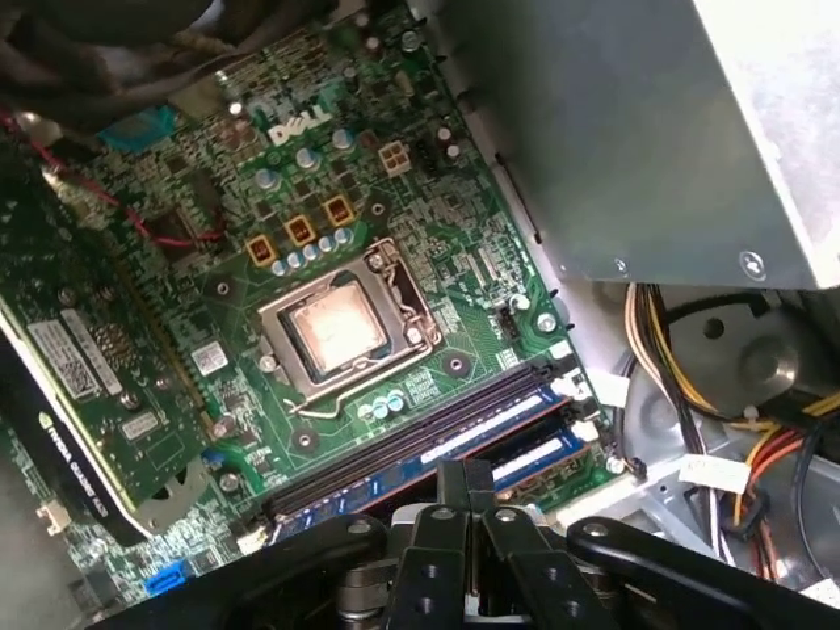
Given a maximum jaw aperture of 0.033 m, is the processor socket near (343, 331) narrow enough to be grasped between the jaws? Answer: nope
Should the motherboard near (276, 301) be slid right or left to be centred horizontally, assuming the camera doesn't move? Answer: right
